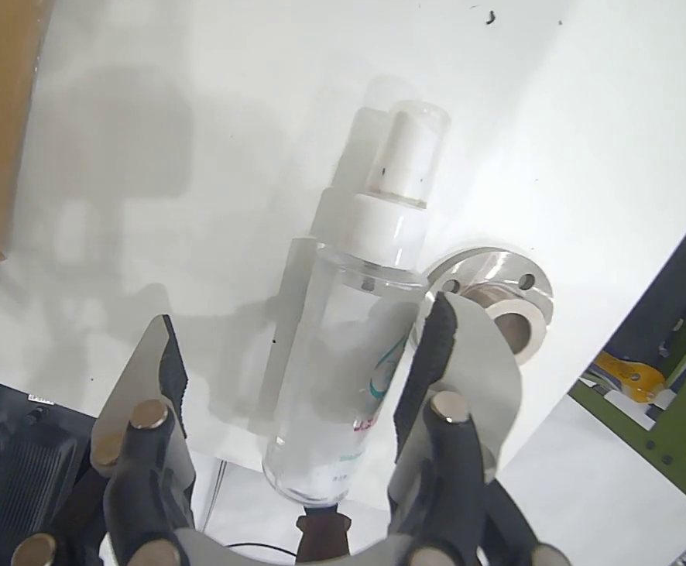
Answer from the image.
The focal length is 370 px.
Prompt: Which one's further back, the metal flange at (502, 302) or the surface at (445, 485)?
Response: the metal flange at (502, 302)

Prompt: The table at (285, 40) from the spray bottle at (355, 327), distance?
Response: 96 mm

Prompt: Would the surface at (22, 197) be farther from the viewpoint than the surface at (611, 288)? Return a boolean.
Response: false

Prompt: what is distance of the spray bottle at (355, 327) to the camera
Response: 116 mm

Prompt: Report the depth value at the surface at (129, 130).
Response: 127 mm

